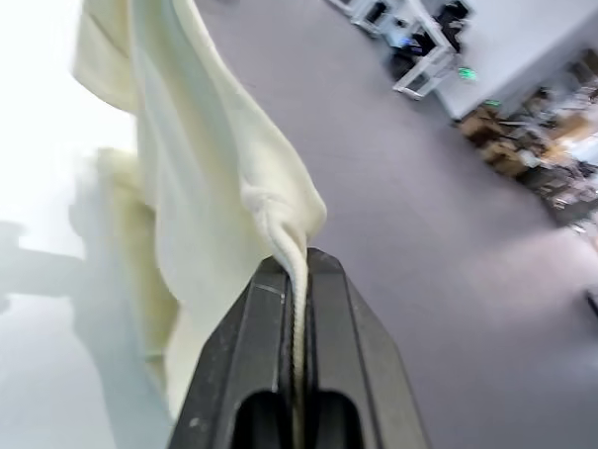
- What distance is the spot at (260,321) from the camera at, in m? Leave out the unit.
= 0.062
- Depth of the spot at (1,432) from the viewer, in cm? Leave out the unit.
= 19.8
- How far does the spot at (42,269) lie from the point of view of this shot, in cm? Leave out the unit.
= 26.3
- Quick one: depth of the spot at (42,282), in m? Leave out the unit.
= 0.259
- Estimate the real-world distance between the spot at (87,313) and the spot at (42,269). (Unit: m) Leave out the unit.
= 0.054
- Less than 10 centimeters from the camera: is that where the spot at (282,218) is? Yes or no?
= yes
